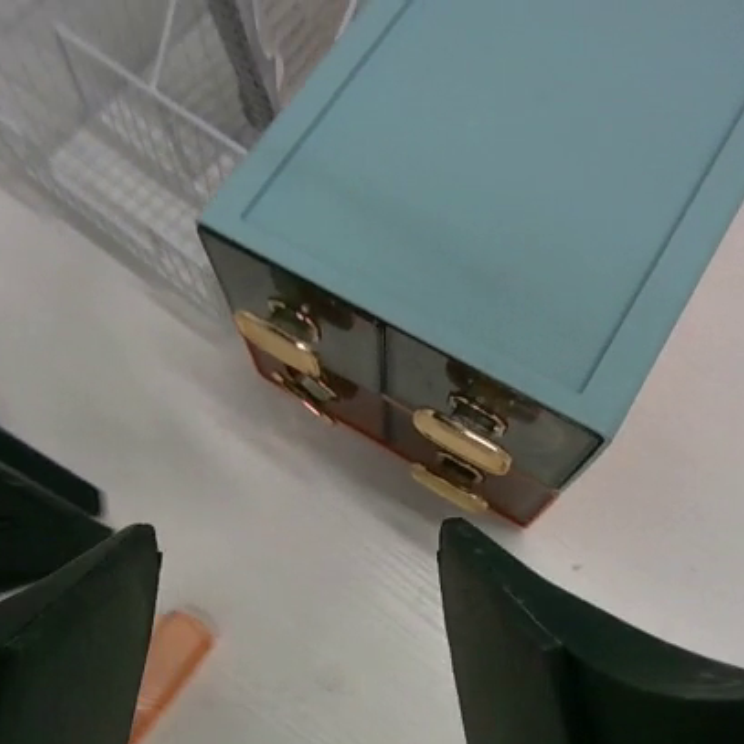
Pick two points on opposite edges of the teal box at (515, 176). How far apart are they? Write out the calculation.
Actual size ≈ 16.0 cm
Edge pixels: (318, 67), (699, 277)
Size in pixels = √((699 - 318)² + (277 - 67)²) = 435 px
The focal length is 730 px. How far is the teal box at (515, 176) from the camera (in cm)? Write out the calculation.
Distance = focal length × actual size / size in pixels = 730 × 16.0 / 435 = 26.9 cm
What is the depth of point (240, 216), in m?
0.26
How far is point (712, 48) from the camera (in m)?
0.27
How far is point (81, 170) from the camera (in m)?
0.46
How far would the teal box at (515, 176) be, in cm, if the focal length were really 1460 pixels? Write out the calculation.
Distance = focal length × actual size / size in pixels = 1460 × 16.0 / 435 = 53.7 cm
